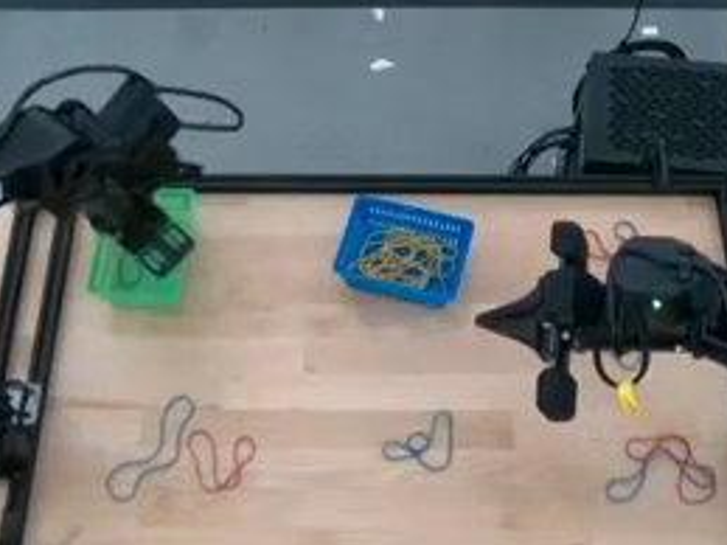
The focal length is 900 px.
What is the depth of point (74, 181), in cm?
79.4
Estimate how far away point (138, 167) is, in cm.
92.7
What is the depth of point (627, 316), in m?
0.809
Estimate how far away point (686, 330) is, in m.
0.794
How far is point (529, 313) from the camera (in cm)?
87.3
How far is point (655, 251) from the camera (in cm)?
74.5
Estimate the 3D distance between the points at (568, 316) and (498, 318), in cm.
11.2
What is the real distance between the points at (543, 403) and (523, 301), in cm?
10.8
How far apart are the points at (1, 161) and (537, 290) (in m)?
0.490
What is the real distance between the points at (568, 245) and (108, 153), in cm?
43.5
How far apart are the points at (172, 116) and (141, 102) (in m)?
0.033
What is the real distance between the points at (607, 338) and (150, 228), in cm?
49.2
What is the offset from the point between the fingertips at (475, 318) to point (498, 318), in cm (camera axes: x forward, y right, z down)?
-1.9, 2.0, 0.0
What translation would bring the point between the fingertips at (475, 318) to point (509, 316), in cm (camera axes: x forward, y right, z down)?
-1.4, 3.2, -0.3
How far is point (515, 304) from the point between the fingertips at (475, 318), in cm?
4.5
